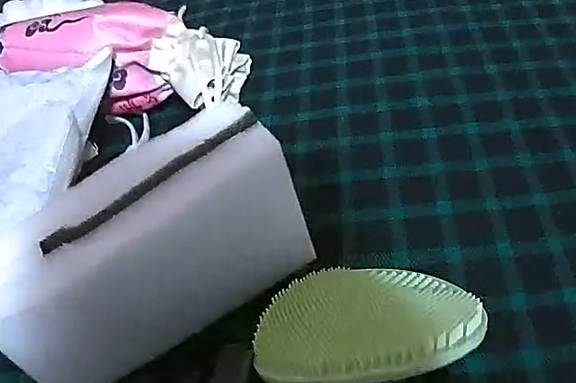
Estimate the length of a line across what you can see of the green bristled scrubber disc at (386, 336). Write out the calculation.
True size ≈ 4.8 cm
Edges: (255, 334), (483, 339)
Size in the image = √((483 − 255)² + (339 − 334)²) = 228 px
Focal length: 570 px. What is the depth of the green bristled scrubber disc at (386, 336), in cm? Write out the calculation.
Distance from the camera = focal length × true size / size in the image = 570 × 4.8 / 228 = 12.0 cm
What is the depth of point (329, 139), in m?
0.199
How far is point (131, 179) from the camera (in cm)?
13.7
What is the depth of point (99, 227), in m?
0.129
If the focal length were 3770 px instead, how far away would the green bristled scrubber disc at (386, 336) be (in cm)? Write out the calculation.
Distance from the camera = focal length × true size / size in the image = 3770 × 4.8 / 228 = 79.4 cm
